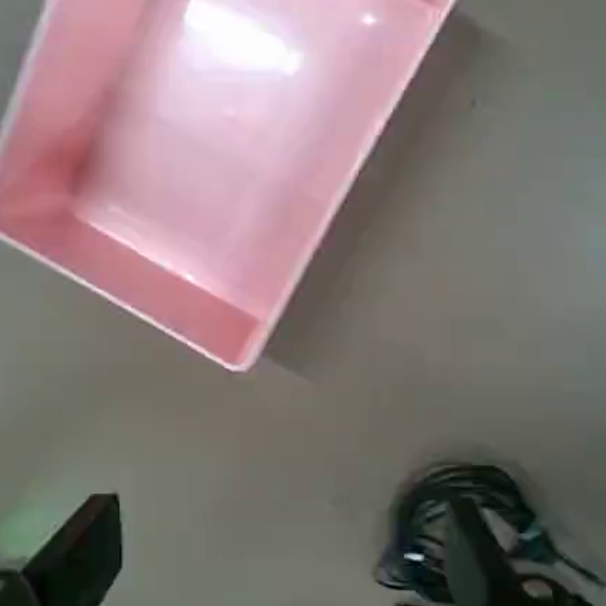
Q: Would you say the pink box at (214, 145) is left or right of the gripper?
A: left
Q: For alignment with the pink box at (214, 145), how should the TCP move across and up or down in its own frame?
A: left by 0.084 meters, then up by 0.163 meters
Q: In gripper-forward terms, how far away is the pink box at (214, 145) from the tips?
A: approx. 0.337 meters
